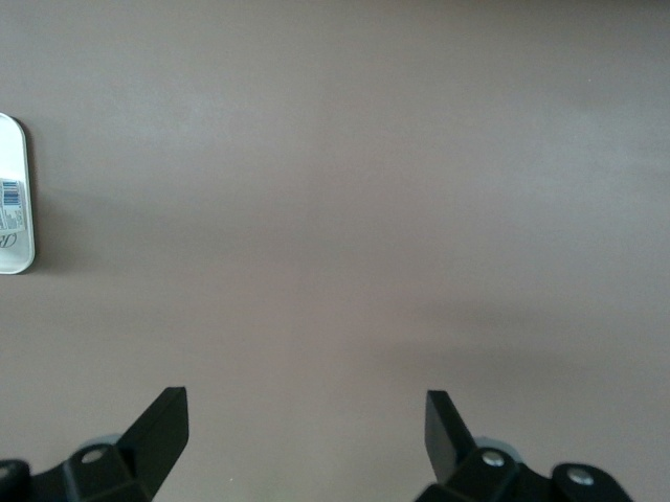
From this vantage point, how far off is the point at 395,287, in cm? 57.9 centimetres.
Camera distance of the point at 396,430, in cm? 61.2 centimetres.
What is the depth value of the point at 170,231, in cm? 56.9 centimetres.
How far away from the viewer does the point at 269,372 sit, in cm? 60.0 centimetres.
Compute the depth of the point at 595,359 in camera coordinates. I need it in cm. 59.5 centimetres.
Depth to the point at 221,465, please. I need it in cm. 62.2 centimetres.
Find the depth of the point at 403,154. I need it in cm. 55.2 centimetres.
